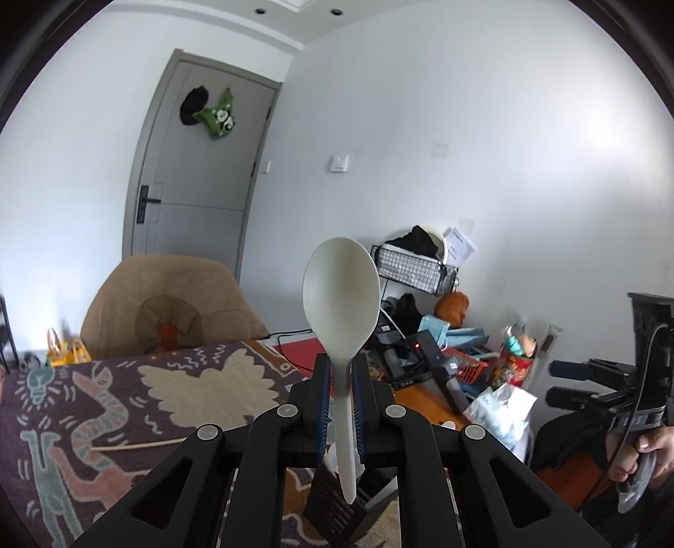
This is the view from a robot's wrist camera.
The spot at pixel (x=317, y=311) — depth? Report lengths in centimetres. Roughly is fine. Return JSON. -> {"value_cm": 11}
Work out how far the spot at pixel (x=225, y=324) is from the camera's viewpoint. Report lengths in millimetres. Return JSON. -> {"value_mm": 647}
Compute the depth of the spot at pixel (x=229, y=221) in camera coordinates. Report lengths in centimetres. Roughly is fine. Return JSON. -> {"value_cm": 161}
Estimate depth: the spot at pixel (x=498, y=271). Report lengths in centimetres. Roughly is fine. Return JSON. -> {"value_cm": 66}
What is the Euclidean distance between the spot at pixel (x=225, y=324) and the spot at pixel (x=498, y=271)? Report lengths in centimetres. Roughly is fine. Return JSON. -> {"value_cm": 79}
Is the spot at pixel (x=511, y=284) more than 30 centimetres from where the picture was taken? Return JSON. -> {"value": true}
